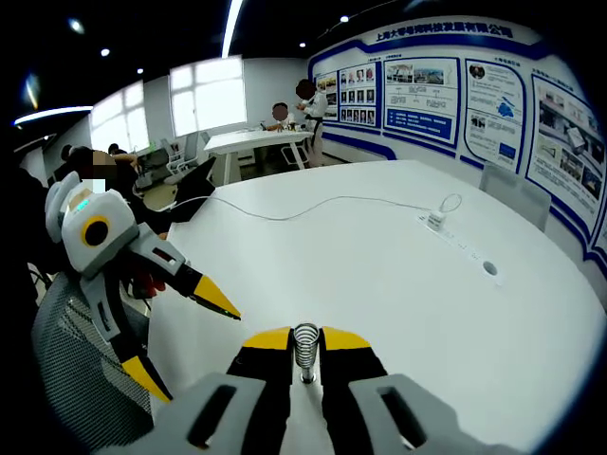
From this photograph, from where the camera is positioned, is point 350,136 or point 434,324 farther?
point 350,136

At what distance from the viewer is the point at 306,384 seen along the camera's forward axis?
0.166 metres

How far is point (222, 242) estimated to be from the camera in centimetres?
38.0

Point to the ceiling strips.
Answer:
(230,24)

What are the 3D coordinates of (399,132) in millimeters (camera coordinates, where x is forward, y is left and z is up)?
(2214, -1230, 1355)

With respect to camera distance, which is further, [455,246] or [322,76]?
[322,76]

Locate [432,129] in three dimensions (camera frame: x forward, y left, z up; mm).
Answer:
(1735, -1428, 1199)

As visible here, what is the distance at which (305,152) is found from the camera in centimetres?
235.7

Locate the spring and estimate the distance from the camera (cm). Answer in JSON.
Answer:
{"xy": [305, 346], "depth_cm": 11.0}

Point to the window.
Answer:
[209,96]

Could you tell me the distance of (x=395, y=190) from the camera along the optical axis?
23.07 inches

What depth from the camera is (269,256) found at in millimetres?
341

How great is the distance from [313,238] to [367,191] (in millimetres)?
289

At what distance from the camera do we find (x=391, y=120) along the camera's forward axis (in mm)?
2264

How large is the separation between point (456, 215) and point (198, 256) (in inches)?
25.47

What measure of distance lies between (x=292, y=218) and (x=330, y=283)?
20.3cm

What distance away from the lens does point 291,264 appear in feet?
1.057

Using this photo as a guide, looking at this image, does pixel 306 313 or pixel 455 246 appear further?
pixel 455 246

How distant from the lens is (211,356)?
18.6 cm

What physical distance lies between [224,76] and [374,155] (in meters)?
3.546
